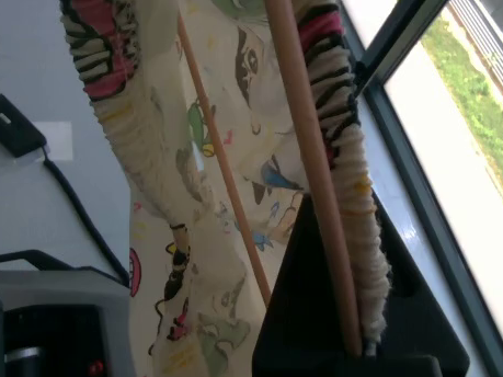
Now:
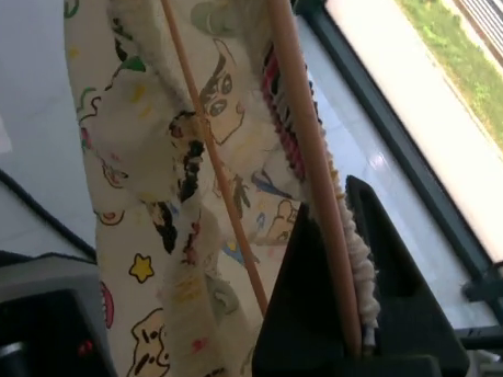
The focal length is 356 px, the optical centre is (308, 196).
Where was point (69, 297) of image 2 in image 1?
[95, 313]
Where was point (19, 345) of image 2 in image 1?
[36, 350]
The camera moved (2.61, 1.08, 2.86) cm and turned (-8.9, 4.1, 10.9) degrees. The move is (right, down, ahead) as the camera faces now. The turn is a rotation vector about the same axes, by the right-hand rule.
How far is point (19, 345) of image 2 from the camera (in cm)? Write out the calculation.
In image 1: (36, 350)
Lens distortion: too large to triangulate
Depth ≈ 60.0 cm
